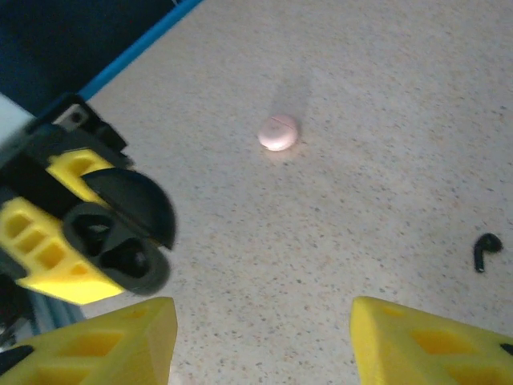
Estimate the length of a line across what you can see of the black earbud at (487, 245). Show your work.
Physical size ≈ 2.7 cm
Opposite edges: (474, 262), (496, 236)
Apparent size = sqrt((496 - 474)^2 + (262 - 236)^2) = 34 px
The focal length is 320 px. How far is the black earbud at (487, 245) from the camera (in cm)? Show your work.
Depth = focal length * physical size / apparent size = 320 * 2.7 / 34 = 25.4 cm
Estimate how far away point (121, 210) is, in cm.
11.9
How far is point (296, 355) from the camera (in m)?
0.256
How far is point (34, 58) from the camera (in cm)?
59.5
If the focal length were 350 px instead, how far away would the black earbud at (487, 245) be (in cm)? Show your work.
Depth = focal length * physical size / apparent size = 350 * 2.7 / 34 = 27.8 cm
